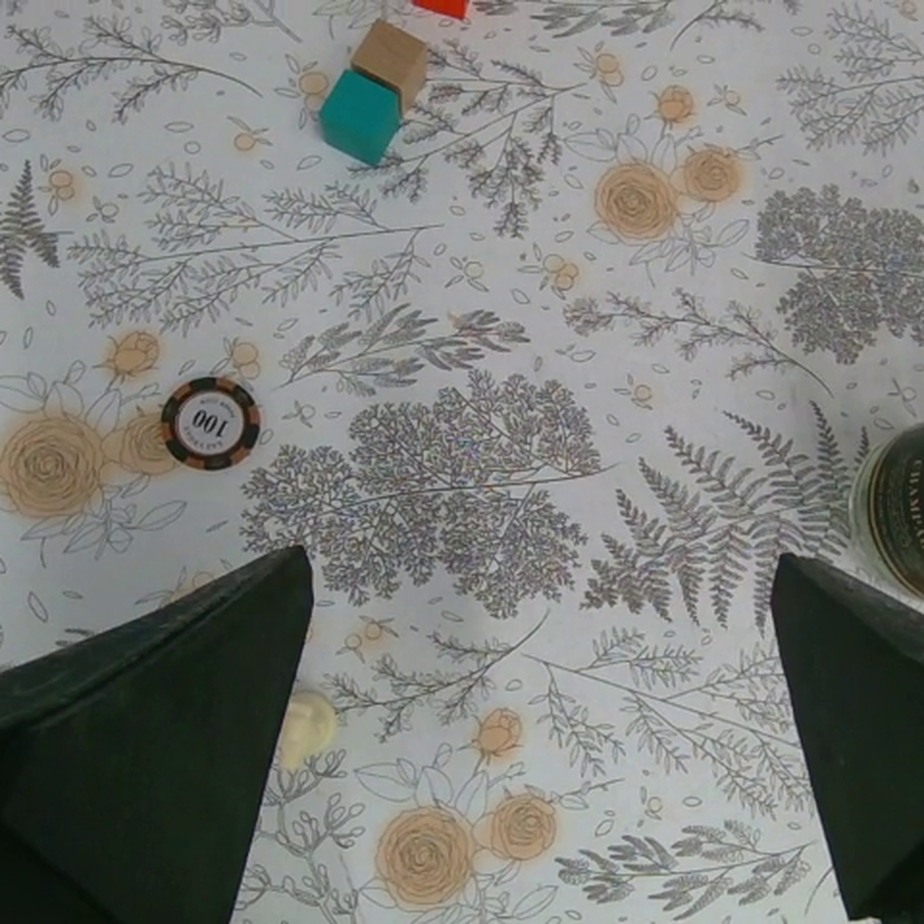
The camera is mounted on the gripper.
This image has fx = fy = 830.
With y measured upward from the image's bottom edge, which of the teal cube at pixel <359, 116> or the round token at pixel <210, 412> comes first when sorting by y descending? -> The teal cube.
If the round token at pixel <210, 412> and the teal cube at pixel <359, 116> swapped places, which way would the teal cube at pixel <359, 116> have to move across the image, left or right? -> Left.
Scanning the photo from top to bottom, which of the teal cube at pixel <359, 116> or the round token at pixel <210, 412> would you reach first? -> The teal cube.
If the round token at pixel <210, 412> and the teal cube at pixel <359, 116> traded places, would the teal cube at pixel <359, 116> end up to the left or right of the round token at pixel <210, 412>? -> Left.
